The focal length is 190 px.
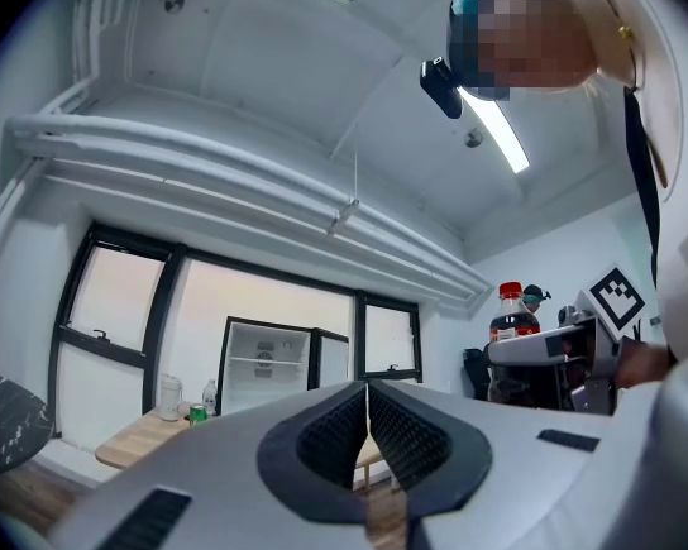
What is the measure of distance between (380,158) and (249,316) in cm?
217.6

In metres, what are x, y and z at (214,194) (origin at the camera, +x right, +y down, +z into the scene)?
(-0.911, -0.566, 1.164)

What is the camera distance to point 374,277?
6.010 ft

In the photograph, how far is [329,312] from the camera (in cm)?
181.5

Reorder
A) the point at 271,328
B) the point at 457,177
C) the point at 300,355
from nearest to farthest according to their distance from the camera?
the point at 271,328, the point at 300,355, the point at 457,177

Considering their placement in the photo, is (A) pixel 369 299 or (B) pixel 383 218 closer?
(B) pixel 383 218

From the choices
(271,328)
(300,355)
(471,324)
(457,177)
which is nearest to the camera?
(271,328)

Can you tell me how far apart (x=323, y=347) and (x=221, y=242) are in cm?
103.2

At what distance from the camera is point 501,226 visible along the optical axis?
237.8 cm

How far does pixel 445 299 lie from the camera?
7.866 feet

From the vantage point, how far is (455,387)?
1.925m

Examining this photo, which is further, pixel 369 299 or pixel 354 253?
pixel 369 299

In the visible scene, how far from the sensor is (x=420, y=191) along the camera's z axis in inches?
95.72

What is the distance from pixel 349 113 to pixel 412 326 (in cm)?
252.7

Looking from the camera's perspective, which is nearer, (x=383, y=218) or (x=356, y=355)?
(x=383, y=218)

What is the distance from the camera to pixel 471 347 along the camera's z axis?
2339 millimetres

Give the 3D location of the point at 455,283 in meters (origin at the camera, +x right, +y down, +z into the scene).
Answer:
(1.486, 0.112, 2.285)

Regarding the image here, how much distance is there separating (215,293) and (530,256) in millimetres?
3583

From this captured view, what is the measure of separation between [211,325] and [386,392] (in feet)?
5.267

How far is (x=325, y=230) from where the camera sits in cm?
144.2

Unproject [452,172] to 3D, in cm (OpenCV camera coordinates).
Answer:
(138.0, -135.9, 209.3)

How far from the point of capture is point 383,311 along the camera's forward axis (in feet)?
6.928

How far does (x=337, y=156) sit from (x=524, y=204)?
280.5 centimetres
